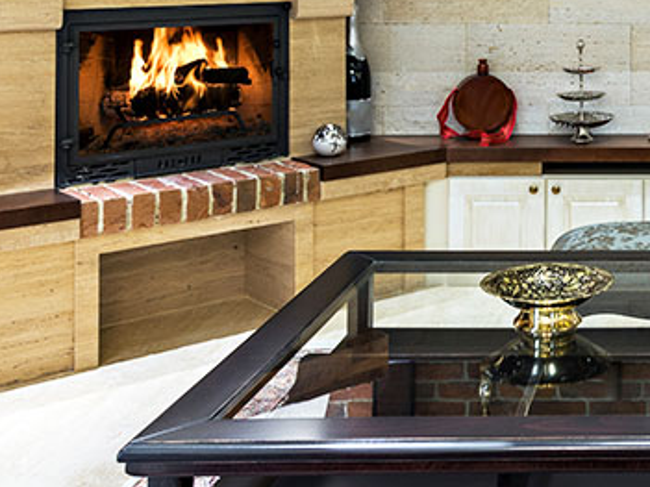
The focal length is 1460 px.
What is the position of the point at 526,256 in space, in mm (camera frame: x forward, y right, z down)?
(3498, 484, 31)

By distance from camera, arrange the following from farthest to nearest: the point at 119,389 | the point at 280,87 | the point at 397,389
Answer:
the point at 280,87, the point at 119,389, the point at 397,389

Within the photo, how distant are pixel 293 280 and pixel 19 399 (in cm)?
124

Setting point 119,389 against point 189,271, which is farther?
point 189,271

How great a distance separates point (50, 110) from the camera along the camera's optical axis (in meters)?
4.60

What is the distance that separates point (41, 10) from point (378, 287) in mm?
1792

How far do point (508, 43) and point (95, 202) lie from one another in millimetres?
2149

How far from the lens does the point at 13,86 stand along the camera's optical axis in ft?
14.8

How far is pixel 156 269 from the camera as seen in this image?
5.28 meters

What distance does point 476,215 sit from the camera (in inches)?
221

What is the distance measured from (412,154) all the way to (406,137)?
468 mm

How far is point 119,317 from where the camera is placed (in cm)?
519

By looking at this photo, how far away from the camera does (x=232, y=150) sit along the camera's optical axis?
5.16m

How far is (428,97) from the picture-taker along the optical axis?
235 inches

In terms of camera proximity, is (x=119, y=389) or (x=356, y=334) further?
(x=119, y=389)

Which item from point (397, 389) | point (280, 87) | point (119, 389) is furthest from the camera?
point (280, 87)

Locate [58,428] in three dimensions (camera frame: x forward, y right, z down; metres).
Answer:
(3.97, -0.72, 0.50)

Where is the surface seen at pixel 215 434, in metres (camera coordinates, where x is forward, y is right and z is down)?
(2.23, -0.17, 0.29)

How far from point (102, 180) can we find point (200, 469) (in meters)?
2.71

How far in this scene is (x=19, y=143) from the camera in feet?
14.9

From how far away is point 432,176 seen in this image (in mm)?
5556

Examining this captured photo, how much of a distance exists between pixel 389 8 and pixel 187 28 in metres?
1.16

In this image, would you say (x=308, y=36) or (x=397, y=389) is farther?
(x=308, y=36)
